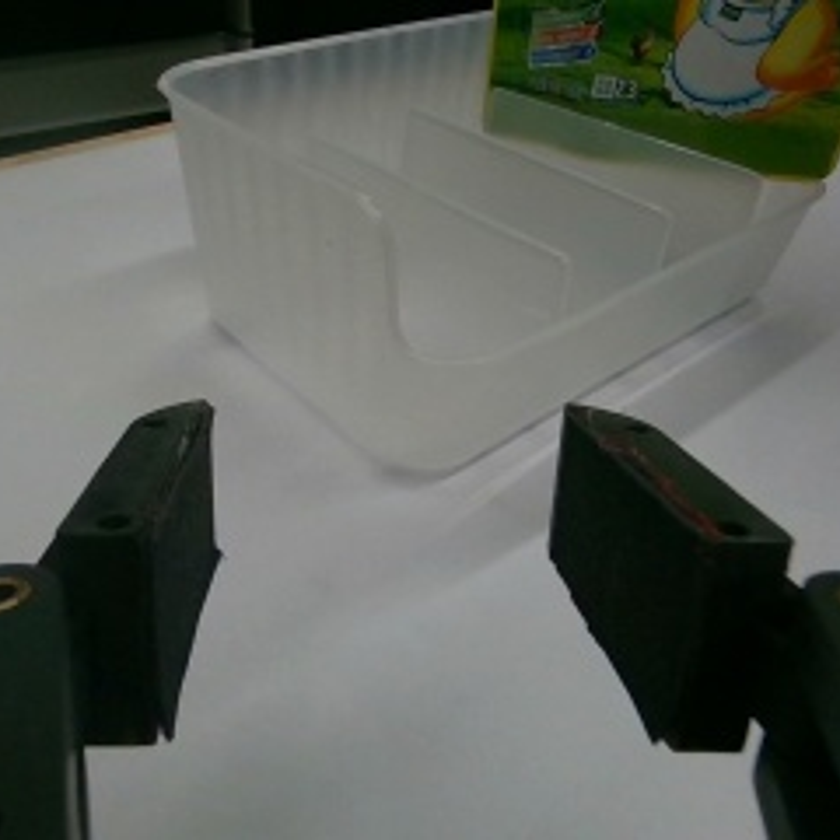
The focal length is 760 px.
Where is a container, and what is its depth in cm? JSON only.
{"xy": [453, 267], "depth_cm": 25.4}
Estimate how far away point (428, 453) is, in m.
0.228
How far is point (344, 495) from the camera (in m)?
0.234
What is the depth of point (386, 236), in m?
0.182
